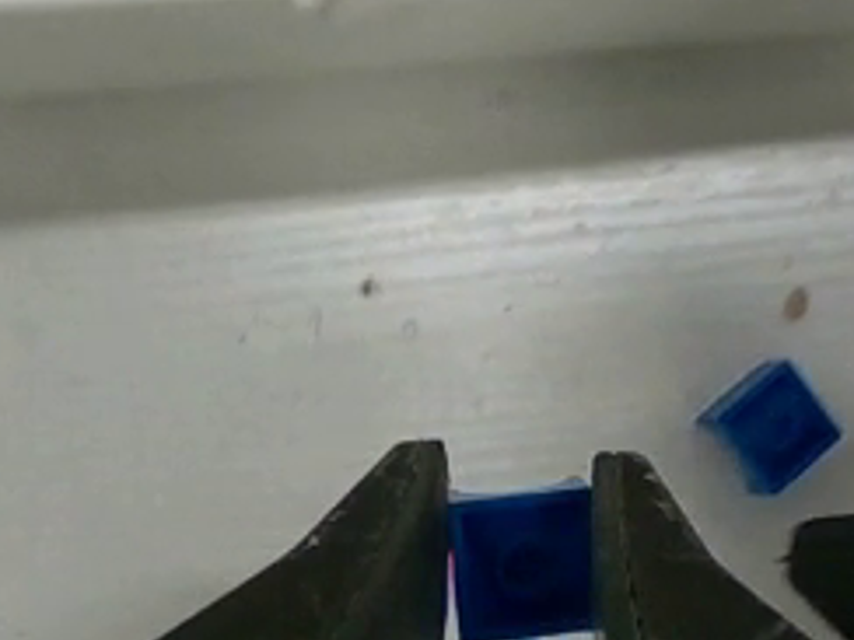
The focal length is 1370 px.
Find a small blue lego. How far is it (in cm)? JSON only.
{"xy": [523, 547], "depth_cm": 14.9}
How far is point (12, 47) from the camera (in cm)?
16.1
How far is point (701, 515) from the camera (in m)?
0.219
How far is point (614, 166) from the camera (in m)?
0.220
